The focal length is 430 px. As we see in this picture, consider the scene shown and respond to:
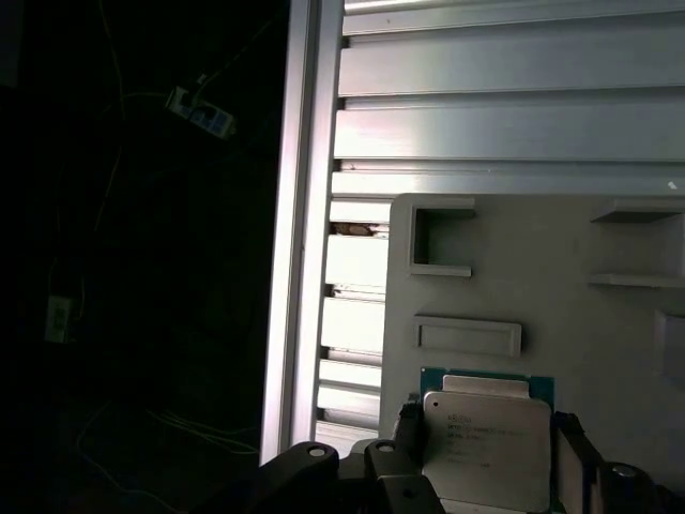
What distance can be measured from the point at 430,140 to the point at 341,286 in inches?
4.09

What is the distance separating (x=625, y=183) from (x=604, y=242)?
0.114 feet

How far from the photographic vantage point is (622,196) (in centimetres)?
22.2

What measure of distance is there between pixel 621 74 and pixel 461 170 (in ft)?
0.315

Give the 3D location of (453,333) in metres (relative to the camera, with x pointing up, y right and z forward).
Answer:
(-0.038, 0.062, 0.233)

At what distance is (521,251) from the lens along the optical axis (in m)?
0.233

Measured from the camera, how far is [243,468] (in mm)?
1183

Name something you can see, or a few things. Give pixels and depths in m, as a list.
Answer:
- cpu [484, 455]: 0.145 m
- grey tray [514, 258]: 0.234 m

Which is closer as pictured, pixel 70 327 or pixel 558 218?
pixel 558 218

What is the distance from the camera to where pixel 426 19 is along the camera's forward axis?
0.256 meters

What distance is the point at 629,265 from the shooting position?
219mm

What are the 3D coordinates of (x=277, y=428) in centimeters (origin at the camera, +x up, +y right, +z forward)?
(-10.7, -4.1, 27.6)

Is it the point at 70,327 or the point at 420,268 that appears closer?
the point at 420,268

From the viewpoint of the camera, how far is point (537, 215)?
23.2cm

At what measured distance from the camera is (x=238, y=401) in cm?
118.7

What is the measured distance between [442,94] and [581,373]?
0.577 feet

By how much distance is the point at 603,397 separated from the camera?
0.222 meters

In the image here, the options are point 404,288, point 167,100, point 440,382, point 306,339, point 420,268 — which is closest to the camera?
point 440,382
